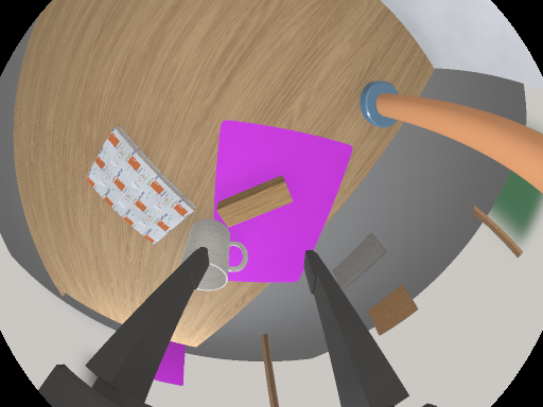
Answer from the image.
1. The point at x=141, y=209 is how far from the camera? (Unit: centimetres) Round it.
31 centimeters
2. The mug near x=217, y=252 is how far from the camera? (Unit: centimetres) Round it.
30 centimeters
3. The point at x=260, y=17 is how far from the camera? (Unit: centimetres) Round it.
18 centimeters
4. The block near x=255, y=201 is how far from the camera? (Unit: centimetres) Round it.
32 centimeters
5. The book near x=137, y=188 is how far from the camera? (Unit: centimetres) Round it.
29 centimeters
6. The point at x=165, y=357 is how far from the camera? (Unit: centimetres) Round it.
123 centimeters
